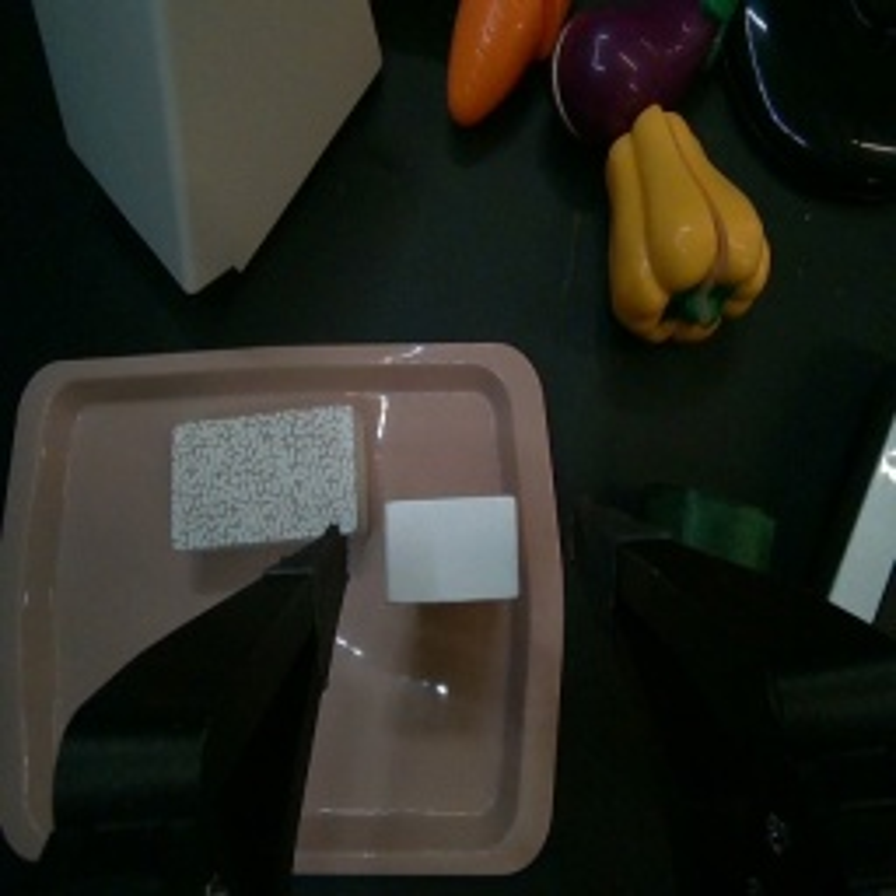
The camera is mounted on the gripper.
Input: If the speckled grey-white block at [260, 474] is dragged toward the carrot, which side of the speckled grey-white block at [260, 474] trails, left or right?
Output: Left.
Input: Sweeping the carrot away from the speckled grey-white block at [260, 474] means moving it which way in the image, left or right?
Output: Right.
